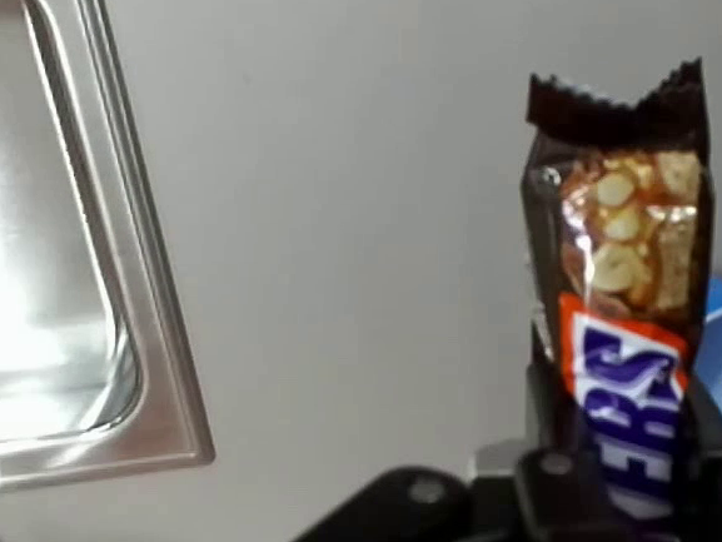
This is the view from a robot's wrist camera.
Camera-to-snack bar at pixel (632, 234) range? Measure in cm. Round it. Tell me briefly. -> Maybe 15 cm.
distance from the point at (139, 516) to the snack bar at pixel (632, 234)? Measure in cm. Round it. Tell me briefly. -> 56 cm
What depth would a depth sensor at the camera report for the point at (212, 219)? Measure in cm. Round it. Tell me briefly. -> Approximately 56 cm.
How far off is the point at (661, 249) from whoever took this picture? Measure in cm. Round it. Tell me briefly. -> Around 15 cm.
